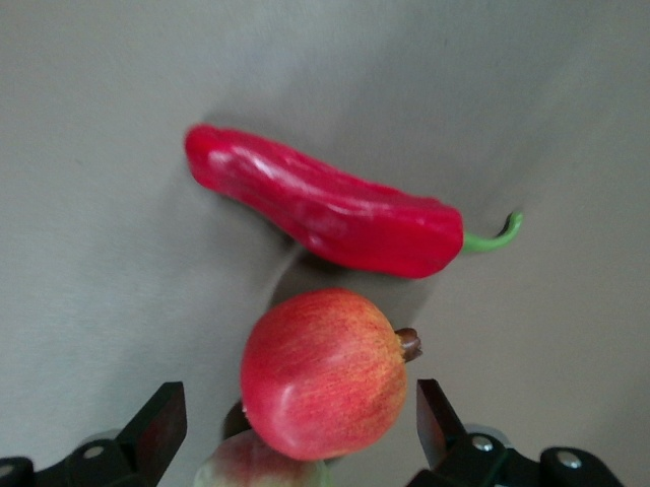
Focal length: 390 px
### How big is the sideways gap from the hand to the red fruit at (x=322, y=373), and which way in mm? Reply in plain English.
For the red fruit at (x=322, y=373): 9 mm to the right.

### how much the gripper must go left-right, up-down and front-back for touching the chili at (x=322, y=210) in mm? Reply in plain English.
9 mm to the right, 74 mm up and 5 mm forward, gripper frame.

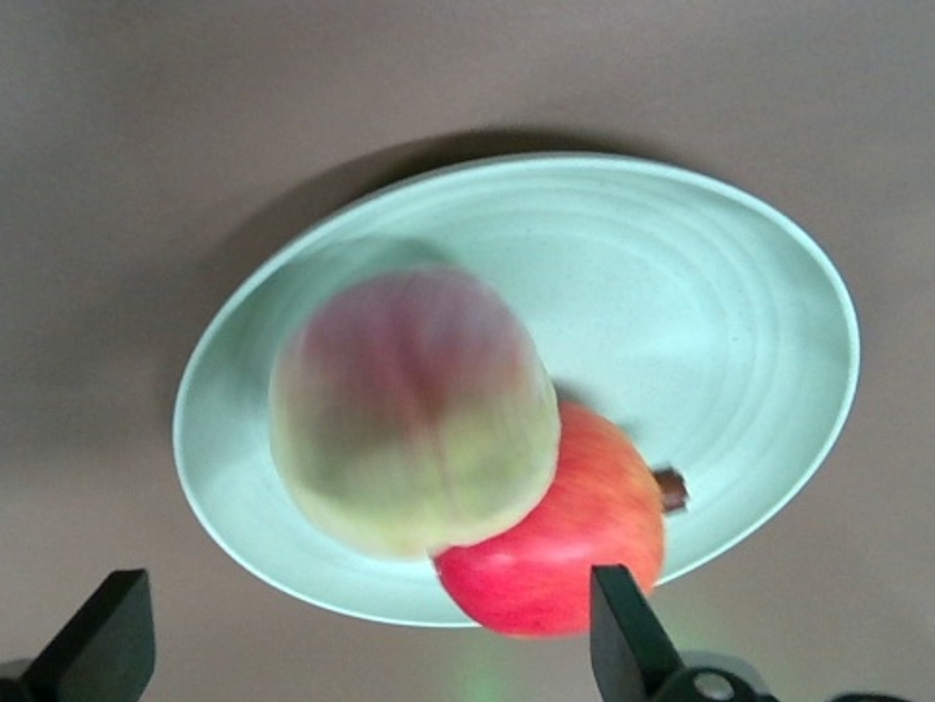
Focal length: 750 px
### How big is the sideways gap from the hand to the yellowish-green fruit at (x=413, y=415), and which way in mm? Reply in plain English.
For the yellowish-green fruit at (x=413, y=415): 9 mm to the right.

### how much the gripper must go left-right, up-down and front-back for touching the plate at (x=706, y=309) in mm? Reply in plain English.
106 mm to the right, 51 mm up and 87 mm forward, gripper frame.

